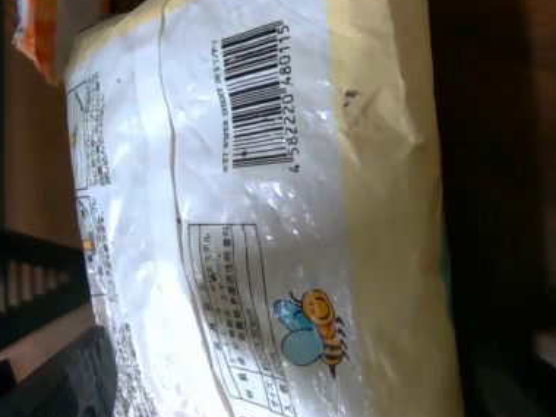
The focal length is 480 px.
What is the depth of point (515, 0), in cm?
8.1
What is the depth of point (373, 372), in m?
0.070
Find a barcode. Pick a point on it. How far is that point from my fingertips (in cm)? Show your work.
Where the fingertips would meet: pixel (262, 355), depth ≈ 9.5 cm
Barcode: pixel (253, 53), depth ≈ 8.1 cm
Ahead = object depth − fingertip depth = 8.1 − 9.5 = -1.4 cm
Right of the fingertips ≈ -0.1 cm
Down from the fingertips ≈ -5.6 cm
Distance = √(ahead² + right² + down²) = √((-1.4)² + (-0.1)² + (-5.6)²) = 5.8 cm
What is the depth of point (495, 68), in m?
0.085
